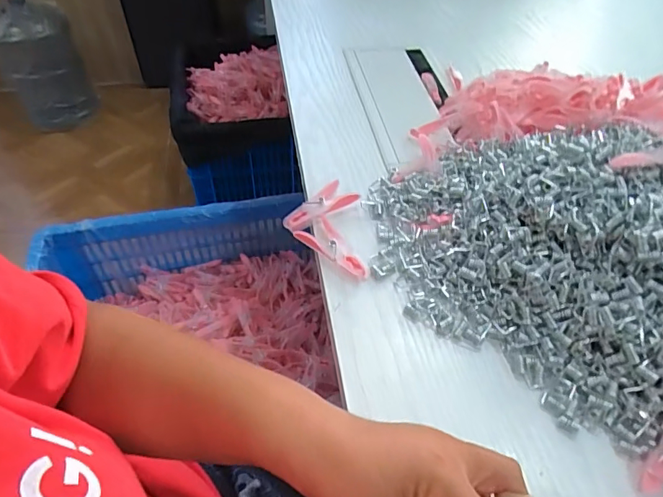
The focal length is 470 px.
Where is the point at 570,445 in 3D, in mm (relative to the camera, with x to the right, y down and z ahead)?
(167, 138, 327)

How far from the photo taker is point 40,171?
1765 mm

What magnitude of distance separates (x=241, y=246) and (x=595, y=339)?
0.79 m

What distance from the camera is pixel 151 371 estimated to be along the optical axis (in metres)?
0.30

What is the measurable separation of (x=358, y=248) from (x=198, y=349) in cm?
18.1

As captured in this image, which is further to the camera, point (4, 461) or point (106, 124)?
point (106, 124)

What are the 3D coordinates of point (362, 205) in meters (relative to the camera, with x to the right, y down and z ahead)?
(0.031, -0.044, 0.475)

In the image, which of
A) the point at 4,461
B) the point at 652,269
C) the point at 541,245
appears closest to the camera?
the point at 4,461

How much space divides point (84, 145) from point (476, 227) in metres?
1.70

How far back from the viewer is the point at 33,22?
1.63 meters

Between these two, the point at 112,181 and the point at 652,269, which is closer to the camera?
the point at 652,269

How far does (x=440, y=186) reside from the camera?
1.546 feet

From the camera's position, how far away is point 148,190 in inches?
62.79

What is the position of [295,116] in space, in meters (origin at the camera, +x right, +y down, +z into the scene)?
(-0.043, -0.158, 0.562)

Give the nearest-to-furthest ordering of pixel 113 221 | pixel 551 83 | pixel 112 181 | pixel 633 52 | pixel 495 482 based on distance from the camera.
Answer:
pixel 495 482 → pixel 551 83 → pixel 113 221 → pixel 633 52 → pixel 112 181

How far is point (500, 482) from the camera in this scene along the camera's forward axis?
0.821 feet

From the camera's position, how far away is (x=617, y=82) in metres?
0.51

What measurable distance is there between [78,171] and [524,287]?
5.585ft

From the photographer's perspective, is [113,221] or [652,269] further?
[113,221]

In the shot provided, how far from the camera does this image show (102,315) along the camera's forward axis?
336mm

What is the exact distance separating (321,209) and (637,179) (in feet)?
0.89

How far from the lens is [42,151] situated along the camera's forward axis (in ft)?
5.89

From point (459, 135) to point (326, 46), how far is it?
0.25 metres
